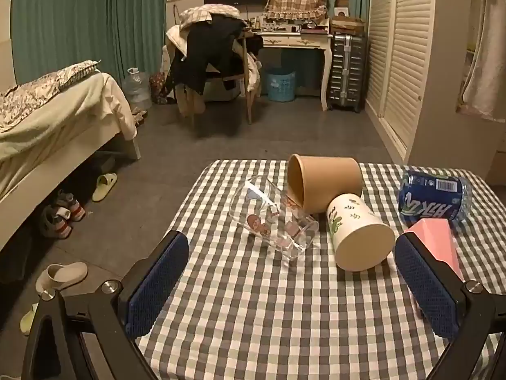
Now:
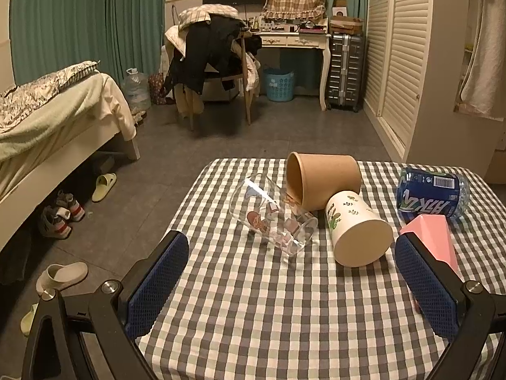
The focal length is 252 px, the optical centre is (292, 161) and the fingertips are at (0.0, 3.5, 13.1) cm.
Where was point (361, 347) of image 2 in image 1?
[361, 353]
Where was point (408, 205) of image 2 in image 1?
[410, 208]
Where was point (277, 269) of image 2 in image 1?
[277, 273]
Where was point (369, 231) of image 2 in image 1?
[371, 236]
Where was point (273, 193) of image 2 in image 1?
[273, 196]
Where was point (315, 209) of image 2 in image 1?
[317, 212]
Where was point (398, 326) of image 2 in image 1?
[400, 332]
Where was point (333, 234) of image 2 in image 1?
[334, 238]
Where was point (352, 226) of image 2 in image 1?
[354, 230]
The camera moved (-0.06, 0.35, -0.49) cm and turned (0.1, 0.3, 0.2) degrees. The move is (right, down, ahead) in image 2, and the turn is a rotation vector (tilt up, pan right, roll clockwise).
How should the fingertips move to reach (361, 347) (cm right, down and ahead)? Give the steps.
In image 1: (361, 353)
Lens distortion: too large to triangulate
Depth: about 18.5 cm
Right of the camera: about 6.6 cm
Down from the camera: about 17.7 cm
From the fingertips = (right, down, depth) - fingertips = (6.6, 17.7, 18.5) - (0.0, 3.5, 13.1) = (6.6, 14.2, 5.4) cm
Between the fingers? no
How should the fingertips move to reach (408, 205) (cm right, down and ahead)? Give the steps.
In image 1: (410, 208)
Lens distortion: too large to triangulate
Depth: about 33.0 cm
Right of the camera: about 16.5 cm
Down from the camera: about 6.3 cm
From the fingertips = (right, down, depth) - fingertips = (16.5, 6.3, 33.0) - (0.0, 3.5, 13.1) = (16.5, 2.8, 19.9) cm
Between the fingers? no
